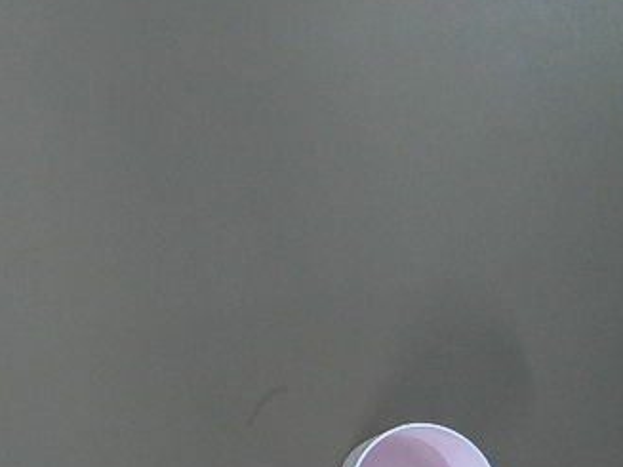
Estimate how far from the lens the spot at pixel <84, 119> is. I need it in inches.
Roughly 21.4 inches.

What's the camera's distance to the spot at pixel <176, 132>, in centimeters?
Roughly 55.1 centimeters.

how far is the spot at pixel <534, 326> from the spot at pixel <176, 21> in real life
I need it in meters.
Roughly 0.294 meters.

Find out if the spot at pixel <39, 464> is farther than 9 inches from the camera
Yes.

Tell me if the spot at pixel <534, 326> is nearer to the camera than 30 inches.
Yes.

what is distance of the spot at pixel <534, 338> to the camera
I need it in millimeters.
Roughly 557 millimeters.

